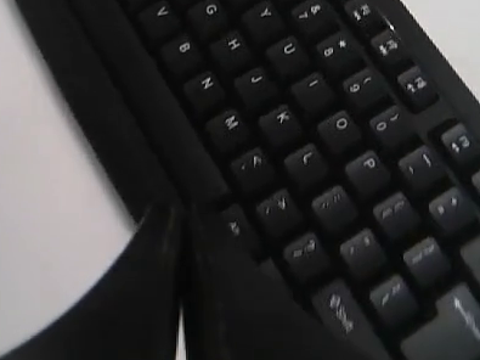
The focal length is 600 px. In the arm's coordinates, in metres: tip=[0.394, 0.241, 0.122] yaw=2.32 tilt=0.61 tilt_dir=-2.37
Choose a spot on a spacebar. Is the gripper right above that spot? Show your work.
Spacebar: pixel (161, 117)
Where the gripper would land: (177, 274)
Error right in the image ≈ -0.007 m
Error up in the image ≈ 0.061 m
Image right, in the arm's axes = (cos(yaw), sin(yaw)) = (cos(2.32), sin(2.32)) = (-0.681, 0.732)
Image up, in the arm's axes = (-sin(yaw), cos(yaw)) = (-0.732, -0.681)
Move = error right × image right + error up × image up = -0.007 × (-0.681, 0.732) + 0.061 × (-0.732, -0.681) = (-0.040, -0.047) m
New position = tip + move = (0.394, 0.241) + (-0.040, -0.047) = (0.354, 0.194) m
Distance to move = √((-0.040)² + (-0.047)²) = 0.062 m
Lined up (within 0.02 m)? 0.062 ≥ 0.02, so no
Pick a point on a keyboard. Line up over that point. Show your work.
Keyboard: pixel (242, 68)
Where the gripper would land: (177, 274)
Error right in the image ≈ 0.027 m
Error up in the image ≈ 0.083 m
Image right, in the arm's axes = (cos(yaw), sin(yaw)) = (cos(2.32), sin(2.32)) = (-0.681, 0.732)
Image up, in the arm's axes = (-sin(yaw), cos(yaw)) = (-0.732, -0.681)
Move = error right × image right + error up × image up = 0.027 × (-0.681, 0.732) + 0.083 × (-0.732, -0.681) = (-0.079, -0.037) m
New position = tip + move = (0.394, 0.241) + (-0.079, -0.037) = (0.315, 0.204) m
Distance to move = √((-0.079)² + (-0.037)²) = 0.087 m
Lined up already (within 0.02 m)? 0.087 ≥ 0.02, so no
